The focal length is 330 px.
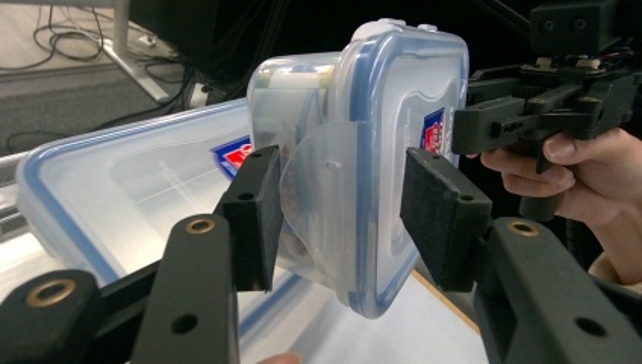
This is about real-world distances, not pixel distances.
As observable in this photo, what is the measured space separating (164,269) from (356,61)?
7.6cm

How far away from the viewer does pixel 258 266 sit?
3.37 inches

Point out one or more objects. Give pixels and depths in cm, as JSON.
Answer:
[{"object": "larger lidded box", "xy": [137, 197], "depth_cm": 14.8}]

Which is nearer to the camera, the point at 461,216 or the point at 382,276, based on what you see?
the point at 461,216

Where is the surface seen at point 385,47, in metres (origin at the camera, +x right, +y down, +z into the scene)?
(0.020, -0.042, 0.102)

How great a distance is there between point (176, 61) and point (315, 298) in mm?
1777

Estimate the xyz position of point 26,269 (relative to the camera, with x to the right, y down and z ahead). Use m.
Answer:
(-0.152, 0.045, 0.168)

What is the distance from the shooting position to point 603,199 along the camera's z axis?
0.757 ft

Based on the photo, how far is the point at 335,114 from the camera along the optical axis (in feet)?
0.338

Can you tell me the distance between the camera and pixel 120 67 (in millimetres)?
1610

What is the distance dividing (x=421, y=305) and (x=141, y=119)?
139.4 cm

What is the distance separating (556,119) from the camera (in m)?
0.171

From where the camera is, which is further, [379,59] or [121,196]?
[121,196]

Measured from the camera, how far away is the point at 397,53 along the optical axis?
10.9 centimetres

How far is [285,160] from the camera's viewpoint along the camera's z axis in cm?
12.9

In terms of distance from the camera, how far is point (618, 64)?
19.7cm

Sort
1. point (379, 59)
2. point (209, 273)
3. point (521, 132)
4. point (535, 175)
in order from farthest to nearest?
point (535, 175)
point (521, 132)
point (379, 59)
point (209, 273)

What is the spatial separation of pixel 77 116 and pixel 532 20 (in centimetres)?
155.6
